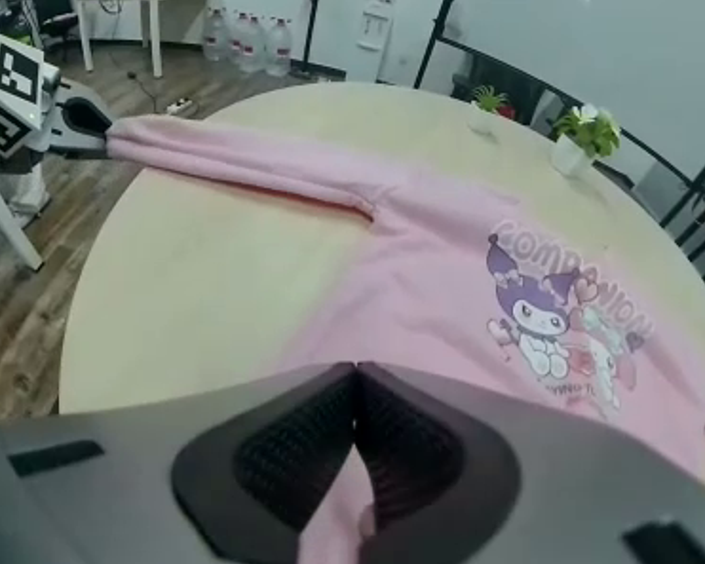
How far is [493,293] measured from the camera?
0.781ft

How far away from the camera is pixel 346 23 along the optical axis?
6.497 feet

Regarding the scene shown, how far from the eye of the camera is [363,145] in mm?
351

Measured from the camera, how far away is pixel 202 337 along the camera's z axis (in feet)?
0.557

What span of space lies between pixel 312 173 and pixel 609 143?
550 millimetres

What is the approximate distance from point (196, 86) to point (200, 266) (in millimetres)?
2555

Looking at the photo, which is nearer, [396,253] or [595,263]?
[396,253]

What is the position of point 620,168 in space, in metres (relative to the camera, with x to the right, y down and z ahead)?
(3.689, -1.384, 2.822)

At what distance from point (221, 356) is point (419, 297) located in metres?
0.140

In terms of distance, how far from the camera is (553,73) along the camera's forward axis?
2.365 ft

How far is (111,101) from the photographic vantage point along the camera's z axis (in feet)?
4.954

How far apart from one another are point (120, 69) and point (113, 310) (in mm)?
3287

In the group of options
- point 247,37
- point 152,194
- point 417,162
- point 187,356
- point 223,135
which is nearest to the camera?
point 187,356

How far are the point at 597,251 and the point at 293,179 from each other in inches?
16.42

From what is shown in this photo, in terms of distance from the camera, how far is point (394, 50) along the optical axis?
2213 millimetres

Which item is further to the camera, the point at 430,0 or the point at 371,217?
the point at 430,0

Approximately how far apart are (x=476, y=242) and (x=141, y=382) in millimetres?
288

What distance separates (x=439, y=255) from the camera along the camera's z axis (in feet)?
0.833

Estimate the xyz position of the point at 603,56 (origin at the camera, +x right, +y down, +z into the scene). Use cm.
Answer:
(87.1, -72.4, 58.4)

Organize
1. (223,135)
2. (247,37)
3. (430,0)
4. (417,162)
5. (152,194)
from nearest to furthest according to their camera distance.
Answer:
(152,194), (223,135), (417,162), (430,0), (247,37)

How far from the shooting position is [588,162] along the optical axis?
0.431m

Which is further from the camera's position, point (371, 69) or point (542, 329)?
point (371, 69)

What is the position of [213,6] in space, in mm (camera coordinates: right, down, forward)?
(-1445, -2683, 1887)
